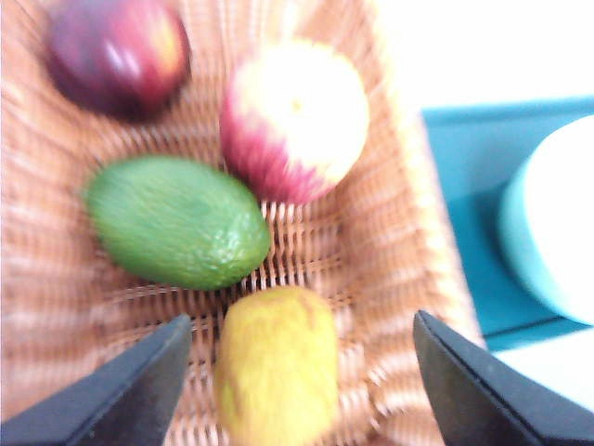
The green fruit at 177,224: how long? A rough figure will do. Tell me briefly. Looks like 85 mm.
With the gripper opened to 90 mm, will the green fruit at 177,224 fit between the fingers? yes
distance from the green fruit at 177,224 to the golden fruit at 276,363? A rough figure will do. Tell me briefly. It's about 71 mm.
